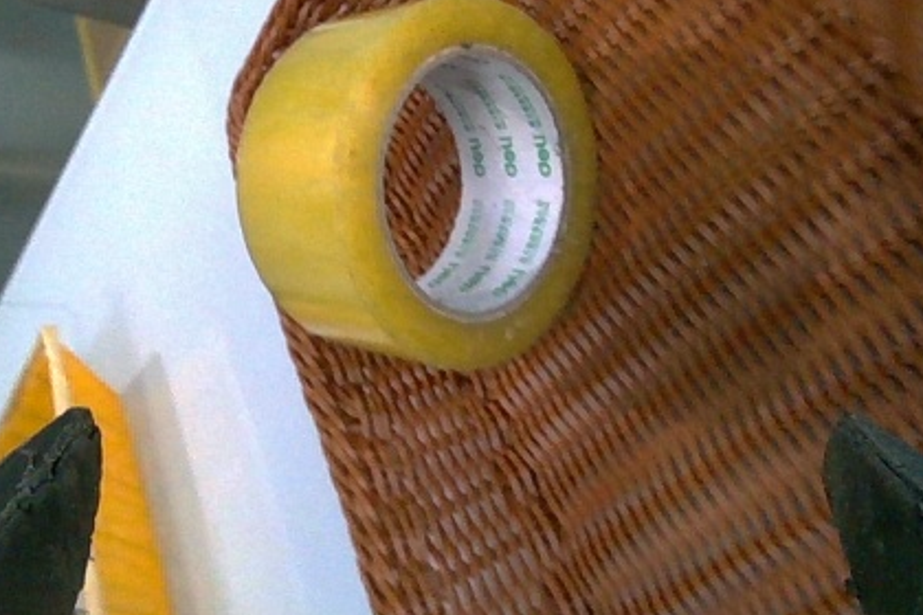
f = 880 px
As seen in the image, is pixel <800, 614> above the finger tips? no
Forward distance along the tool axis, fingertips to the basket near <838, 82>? 151 millimeters
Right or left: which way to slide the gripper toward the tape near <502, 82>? right
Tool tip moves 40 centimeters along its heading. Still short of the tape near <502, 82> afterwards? no
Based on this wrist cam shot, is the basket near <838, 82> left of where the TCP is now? no
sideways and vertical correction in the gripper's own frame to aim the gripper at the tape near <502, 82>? 27 millimeters right, 27 millimeters down
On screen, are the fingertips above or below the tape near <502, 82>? below
